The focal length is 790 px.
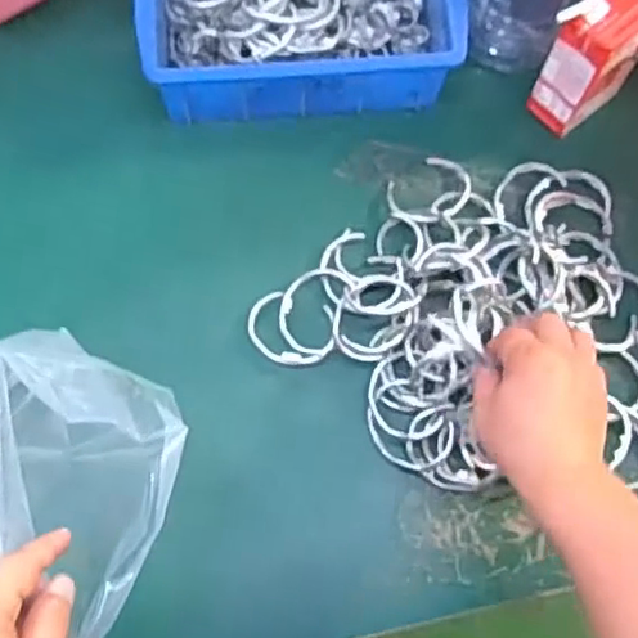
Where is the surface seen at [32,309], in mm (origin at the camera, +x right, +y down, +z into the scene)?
(-219, -7, 588)

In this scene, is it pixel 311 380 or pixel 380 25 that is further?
pixel 380 25

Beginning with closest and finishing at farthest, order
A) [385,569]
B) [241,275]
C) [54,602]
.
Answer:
[54,602] < [385,569] < [241,275]

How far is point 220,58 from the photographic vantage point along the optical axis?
25.64 inches

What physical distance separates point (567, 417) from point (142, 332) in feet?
1.033

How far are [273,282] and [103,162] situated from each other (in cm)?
17.8

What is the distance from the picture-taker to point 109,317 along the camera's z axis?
0.597 meters

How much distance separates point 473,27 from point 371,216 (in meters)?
0.178

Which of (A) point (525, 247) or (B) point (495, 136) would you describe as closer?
(A) point (525, 247)

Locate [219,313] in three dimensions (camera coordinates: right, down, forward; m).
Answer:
(-0.077, -0.003, 0.598)

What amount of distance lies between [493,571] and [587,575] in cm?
15.3

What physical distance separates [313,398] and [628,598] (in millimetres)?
259

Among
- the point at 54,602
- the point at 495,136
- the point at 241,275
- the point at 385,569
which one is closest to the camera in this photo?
the point at 54,602

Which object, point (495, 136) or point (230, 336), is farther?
point (495, 136)

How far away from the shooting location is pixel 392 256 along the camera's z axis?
608mm

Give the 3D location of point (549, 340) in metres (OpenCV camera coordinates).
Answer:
(0.136, 0.014, 0.475)

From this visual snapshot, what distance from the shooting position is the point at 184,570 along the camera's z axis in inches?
21.59

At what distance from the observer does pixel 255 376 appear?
576 mm

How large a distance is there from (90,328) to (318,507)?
0.218m

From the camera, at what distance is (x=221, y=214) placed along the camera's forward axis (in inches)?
24.83

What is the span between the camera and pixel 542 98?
639 mm

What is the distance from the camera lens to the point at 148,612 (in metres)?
0.535

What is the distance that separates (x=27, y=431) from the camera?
507mm
